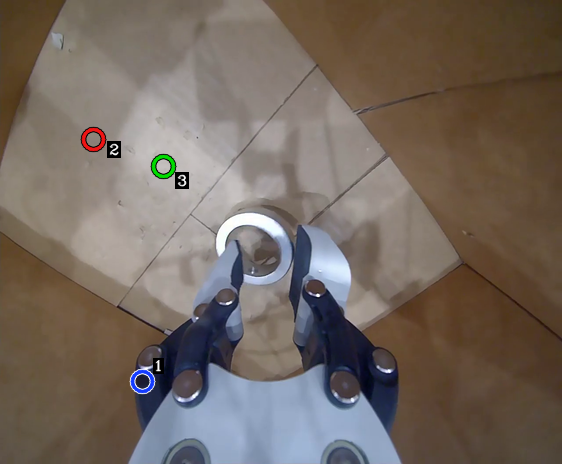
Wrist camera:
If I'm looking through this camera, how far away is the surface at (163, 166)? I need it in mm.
129

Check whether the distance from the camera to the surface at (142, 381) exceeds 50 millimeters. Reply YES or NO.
YES.

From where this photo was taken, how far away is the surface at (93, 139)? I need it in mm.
121

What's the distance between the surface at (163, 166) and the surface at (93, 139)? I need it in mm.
43

